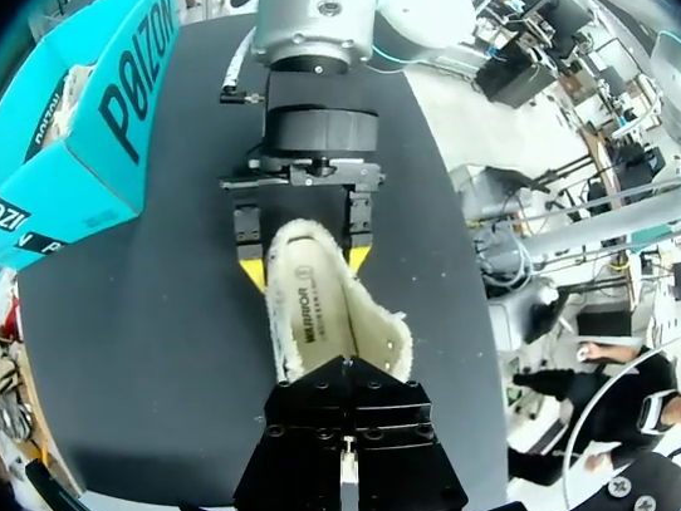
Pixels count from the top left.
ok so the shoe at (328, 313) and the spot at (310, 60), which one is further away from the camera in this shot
the shoe at (328, 313)
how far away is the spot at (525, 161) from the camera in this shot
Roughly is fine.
167 cm
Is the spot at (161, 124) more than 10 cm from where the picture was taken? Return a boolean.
true
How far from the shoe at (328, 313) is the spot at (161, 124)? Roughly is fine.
31 cm
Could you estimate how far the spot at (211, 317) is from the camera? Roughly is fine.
24 cm
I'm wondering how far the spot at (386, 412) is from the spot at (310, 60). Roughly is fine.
20 cm
